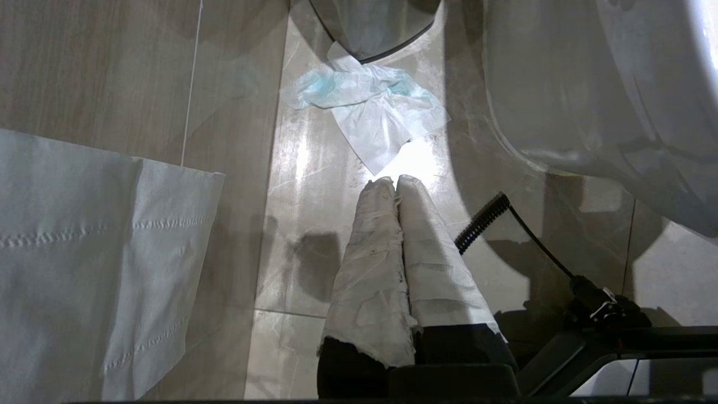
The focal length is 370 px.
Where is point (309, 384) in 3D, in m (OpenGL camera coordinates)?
(-0.088, -0.308, -0.612)

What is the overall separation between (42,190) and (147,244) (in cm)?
5.4

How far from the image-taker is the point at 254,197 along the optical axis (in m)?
0.549

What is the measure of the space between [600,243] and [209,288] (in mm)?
616

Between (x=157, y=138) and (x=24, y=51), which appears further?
(x=157, y=138)

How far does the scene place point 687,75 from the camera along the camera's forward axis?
199mm

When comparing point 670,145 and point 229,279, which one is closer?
point 670,145

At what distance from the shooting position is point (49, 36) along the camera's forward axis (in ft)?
0.649

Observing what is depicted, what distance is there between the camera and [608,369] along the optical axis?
1.162 ft

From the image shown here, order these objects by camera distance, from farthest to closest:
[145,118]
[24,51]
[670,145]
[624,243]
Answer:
1. [624,243]
2. [145,118]
3. [670,145]
4. [24,51]

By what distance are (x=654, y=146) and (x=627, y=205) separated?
0.445 meters

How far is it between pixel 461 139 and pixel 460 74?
0.110 m

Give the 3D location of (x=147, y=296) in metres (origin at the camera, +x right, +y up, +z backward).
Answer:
(-0.086, -0.038, -0.145)

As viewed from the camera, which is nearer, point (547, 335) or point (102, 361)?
point (102, 361)

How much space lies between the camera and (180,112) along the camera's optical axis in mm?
328

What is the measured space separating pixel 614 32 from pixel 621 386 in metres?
0.328

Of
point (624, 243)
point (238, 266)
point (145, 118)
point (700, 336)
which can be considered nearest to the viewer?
point (145, 118)

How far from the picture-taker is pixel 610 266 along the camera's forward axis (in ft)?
2.006

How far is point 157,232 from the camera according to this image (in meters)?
0.144

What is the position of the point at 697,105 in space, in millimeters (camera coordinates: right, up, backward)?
(186, 54, -199)

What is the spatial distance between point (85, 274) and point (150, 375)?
0.078 meters

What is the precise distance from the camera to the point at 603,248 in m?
0.612

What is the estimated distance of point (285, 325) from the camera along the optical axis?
0.611 metres
